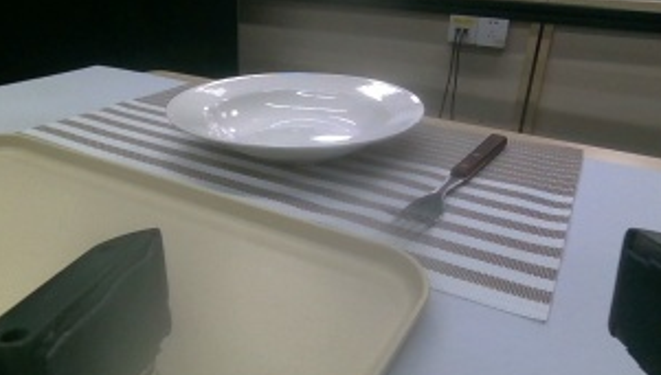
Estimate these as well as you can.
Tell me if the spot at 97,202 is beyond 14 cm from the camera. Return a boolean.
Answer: True
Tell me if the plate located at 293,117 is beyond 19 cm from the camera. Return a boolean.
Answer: True
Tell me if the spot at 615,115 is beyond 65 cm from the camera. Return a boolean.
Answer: True
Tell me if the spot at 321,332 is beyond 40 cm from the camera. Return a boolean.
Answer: False
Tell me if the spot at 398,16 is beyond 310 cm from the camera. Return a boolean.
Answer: False
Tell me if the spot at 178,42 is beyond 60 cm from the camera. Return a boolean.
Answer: True
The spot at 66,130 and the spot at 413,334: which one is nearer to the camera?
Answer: The spot at 413,334.
